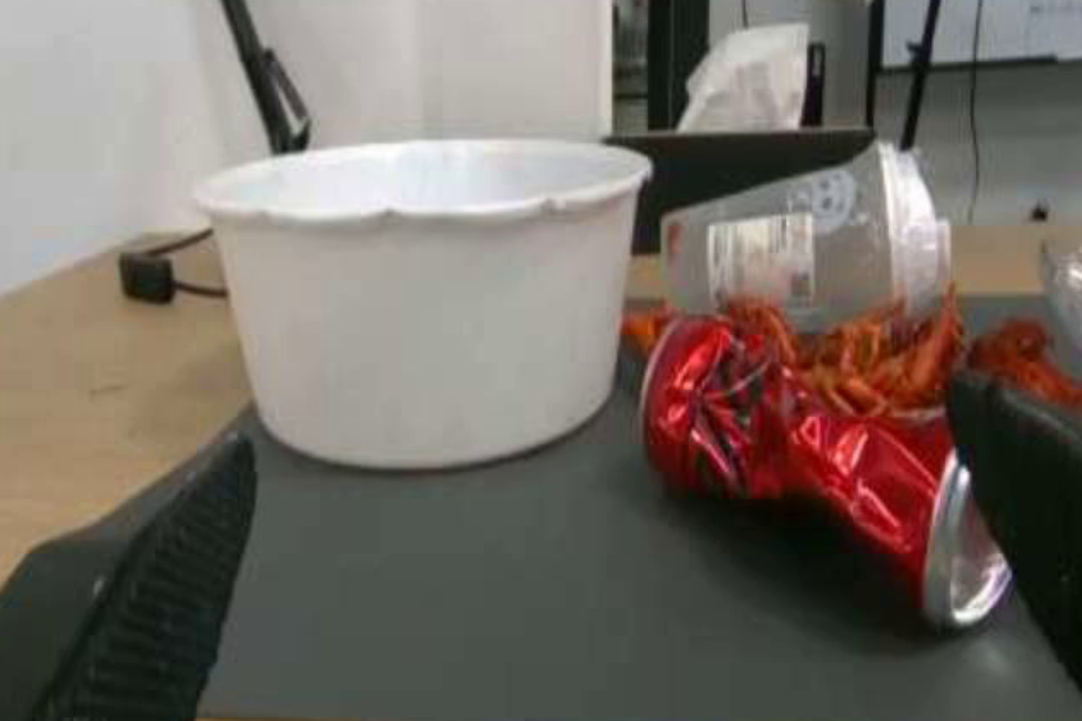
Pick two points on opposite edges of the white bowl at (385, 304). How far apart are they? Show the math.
True span ≈ 17.8 cm
Edge pixels: (233, 308), (623, 300)
Apparent span = sqrt((623 - 233)^2 + (308 - 300)^2) = 390 px
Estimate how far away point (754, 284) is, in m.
0.469
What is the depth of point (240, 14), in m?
0.715
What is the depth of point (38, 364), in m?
0.521
